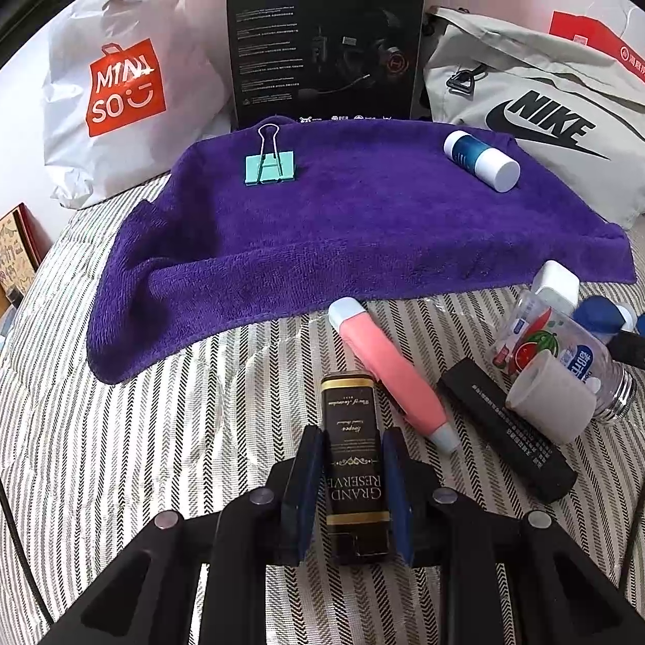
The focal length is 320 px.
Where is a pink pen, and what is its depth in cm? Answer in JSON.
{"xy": [411, 393], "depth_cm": 12.7}
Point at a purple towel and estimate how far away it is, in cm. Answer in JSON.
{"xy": [377, 216], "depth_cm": 20.1}
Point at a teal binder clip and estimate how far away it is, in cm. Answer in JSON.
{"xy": [266, 168], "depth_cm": 22.1}
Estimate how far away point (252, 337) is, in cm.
15.3
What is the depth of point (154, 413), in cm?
13.0
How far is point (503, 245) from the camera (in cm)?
14.7
